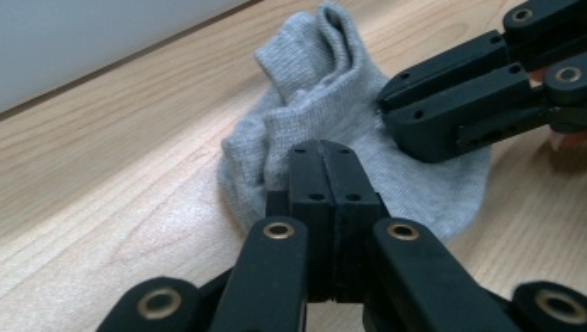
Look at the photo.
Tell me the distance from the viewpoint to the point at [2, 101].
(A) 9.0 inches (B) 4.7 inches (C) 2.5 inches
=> B
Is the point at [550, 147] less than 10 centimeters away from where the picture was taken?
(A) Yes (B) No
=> B
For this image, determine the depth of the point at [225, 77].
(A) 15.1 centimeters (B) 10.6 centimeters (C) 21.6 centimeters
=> A
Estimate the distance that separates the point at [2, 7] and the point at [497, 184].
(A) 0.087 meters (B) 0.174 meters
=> B
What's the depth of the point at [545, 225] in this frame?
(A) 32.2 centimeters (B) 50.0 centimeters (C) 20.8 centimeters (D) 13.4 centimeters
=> D
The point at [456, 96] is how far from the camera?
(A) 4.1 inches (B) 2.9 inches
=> A
